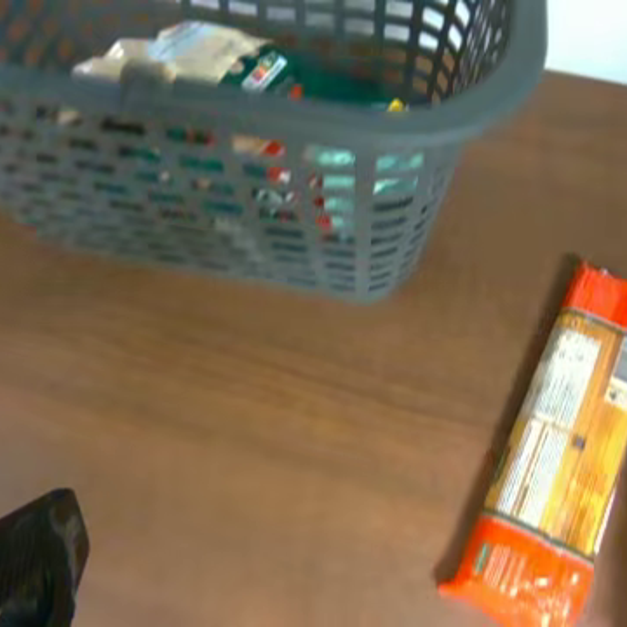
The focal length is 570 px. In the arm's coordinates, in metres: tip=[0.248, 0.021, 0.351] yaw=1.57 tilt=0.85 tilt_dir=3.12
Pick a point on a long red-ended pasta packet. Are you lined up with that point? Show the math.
Long red-ended pasta packet: pixel (523, 575)
Where the gripper would land, going straight down: (357, 554)
Gap right in the image ≈ 0.115 m
Gap up in the image ≈ -0.014 m
Image right, in the arm's axes = (cos(yaw), sin(yaw)) = (cos(1.57), sin(1.57)) = (0.001, 1.000)
Image up, in the arm's axes = (-sin(yaw), cos(yaw)) = (-1.000, 0.001)
Move = gap right · image right + gap up · image up = 0.115 · (0.001, 1.000) + (-0.014) · (-1.000, 0.001) = (0.014, 0.115) m
Target = tip + move = (0.248, 0.021) + (0.014, 0.115) = (0.262, 0.136) m
Distance to move = √(0.014² + 0.115²) = 0.116 m
Lined up (within 0.02 m)? 0.116 ≥ 0.02, so no
